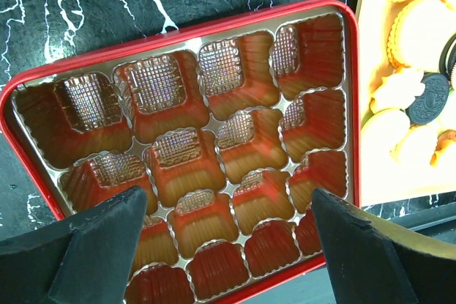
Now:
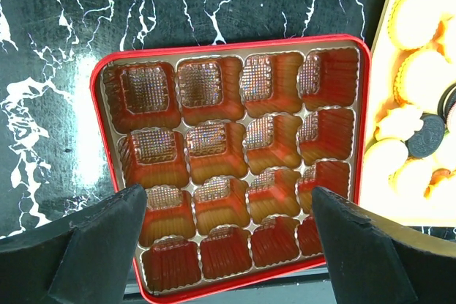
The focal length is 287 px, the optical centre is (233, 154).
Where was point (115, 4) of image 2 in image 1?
[24, 0]
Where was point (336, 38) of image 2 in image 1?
[311, 5]
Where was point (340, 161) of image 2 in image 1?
[334, 150]
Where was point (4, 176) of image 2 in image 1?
out of view
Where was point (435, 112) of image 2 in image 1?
[436, 70]
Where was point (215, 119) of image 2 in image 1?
[177, 128]
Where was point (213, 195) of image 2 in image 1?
[196, 204]
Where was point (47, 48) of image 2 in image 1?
out of view
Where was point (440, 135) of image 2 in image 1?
[444, 95]
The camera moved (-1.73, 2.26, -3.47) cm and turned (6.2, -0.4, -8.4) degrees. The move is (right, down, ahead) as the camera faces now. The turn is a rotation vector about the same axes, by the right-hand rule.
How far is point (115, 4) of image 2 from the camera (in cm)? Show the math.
In image 1: (24, 0)
Lens distortion: small
Corrected for the turn = (24, 0) rotated by (-6.2, 0.4, 8.4) degrees = (59, 12)
Parallax in x = 59 - 115 = -56 px
Pixels from centre = 59 - 233 = -174 px
Depth = (focal length * move right - pixels from centre * move ahead) / parallax = (287 * (-1.73) - (-174) * (-3.47)) / (-56) = (-496.51 - 603.78) / (-56) = -1100.29 / (-56) = 19.6 cm
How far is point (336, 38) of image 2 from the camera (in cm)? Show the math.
In image 1: (311, 5)
Lens distortion: small
Corrected for the turn = (311, 5) rotated by (-6.2, 0.4, 8.4) degrees = (327, 54)
Parallax in y = 54 - 38 = 16 px
Pixels from centre = 54 - 154 = -100 px
Depth = (focal length * move down - pixels from centre * move ahead) / parallax = (287 * 2.26 - (-100) * (-3.47)) / 16 = (648.62 - 347) / 16 = 301.62 / 16 = 18.9 cm
